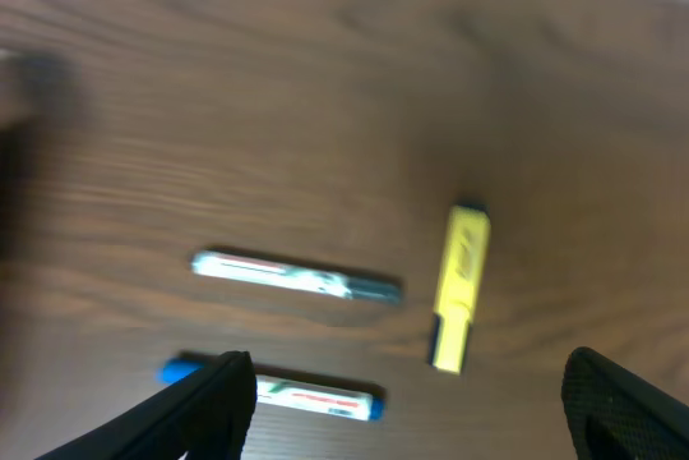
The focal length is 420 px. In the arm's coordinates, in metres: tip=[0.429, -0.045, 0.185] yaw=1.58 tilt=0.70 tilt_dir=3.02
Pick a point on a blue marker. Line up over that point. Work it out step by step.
Blue marker: at (352, 404)
Spot straight below the gripper: (372, 353)
Gap right in the picture ≈ -0.012 m
Gap up in the picture ≈ -0.030 m
Picture right, in the arm's axes = (cos(yaw), sin(yaw)) = (cos(1.58), sin(1.58)) = (-0.009, 1.000)
Picture up, in the arm's axes = (-sin(yaw), cos(yaw)) = (-1.000, -0.009)
Move = gap right * picture right + gap up * picture up = -0.012 * (-0.009, 1.000) + (-0.030) * (-1.000, -0.009) = (0.030, -0.012) m
Target = tip + move = (0.429, -0.045) + (0.030, -0.012) = (0.459, -0.057) m
Distance to move = sqrt(0.030^2 + (-0.012)^2) = 0.032 m
Lined up before the move (within 0.02 m)? 0.032 >= 0.02, so no
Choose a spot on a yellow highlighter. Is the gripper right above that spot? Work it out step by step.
Yellow highlighter: at (468, 224)
Spot straight below the gripper: (372, 353)
Gap right in the picture ≈ 0.064 m
Gap up in the picture ≈ 0.088 m
Picture right, in the arm's axes = (cos(yaw), sin(yaw)) = (cos(1.58), sin(1.58)) = (-0.009, 1.000)
Picture up, in the arm's axes = (-sin(yaw), cos(yaw)) = (-1.000, -0.009)
Move = gap right * picture right + gap up * picture up = 0.064 * (-0.009, 1.000) + 0.088 * (-1.000, -0.009) = (-0.089, 0.063) m
Target = tip + move = (0.429, -0.045) + (-0.089, 0.063) = (0.340, 0.018) m
Distance to move = sqrt((-0.089)^2 + 0.063^2) = 0.109 m
Lined up (within 0.02 m)? 0.109 >= 0.02, so no
